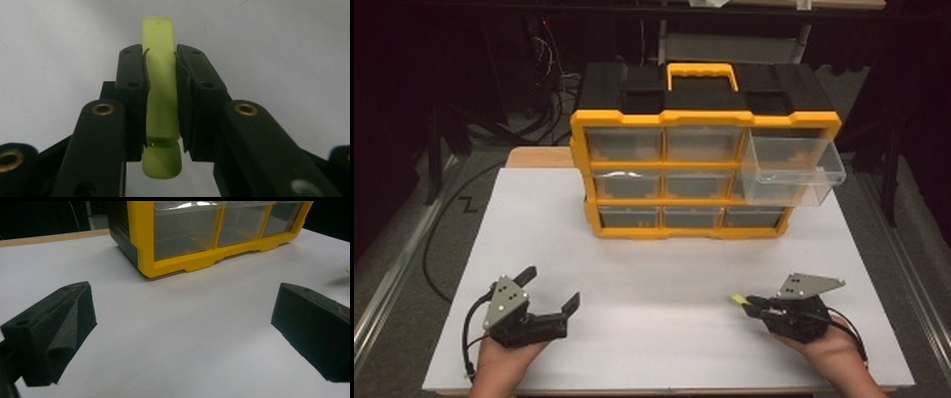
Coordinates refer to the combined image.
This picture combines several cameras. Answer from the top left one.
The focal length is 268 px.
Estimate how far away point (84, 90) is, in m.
0.142
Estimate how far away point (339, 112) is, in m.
0.130
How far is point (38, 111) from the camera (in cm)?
13.7
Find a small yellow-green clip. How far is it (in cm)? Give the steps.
Position in the image: (159, 75)
Edge pixels: (161, 17), (161, 179)
Apparent size = 179 - 17 = 162 px
Physical size ≈ 6.3 cm
Depth = focal length × physical size / apparent size = 268 × 6.3 / 162 = 10.4 cm
